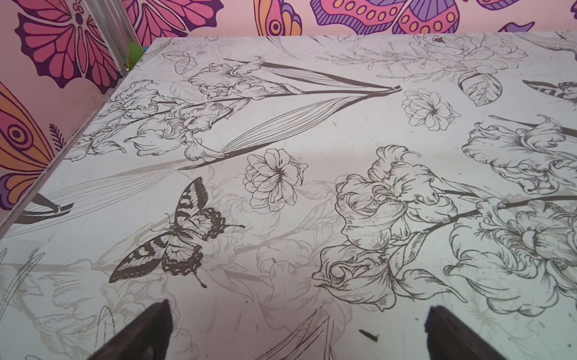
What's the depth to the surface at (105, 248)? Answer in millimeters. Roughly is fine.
197 millimetres
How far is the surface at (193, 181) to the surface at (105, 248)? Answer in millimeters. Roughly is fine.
75 millimetres
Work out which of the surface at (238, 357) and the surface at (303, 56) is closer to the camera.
the surface at (238, 357)
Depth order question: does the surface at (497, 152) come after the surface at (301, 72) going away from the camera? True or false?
false
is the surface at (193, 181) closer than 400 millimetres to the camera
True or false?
true
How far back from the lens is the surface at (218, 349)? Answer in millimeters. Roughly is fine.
155 millimetres
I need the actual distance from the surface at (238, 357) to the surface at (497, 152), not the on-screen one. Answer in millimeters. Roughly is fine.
253 millimetres
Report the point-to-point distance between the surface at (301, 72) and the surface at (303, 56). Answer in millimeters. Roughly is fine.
37 millimetres
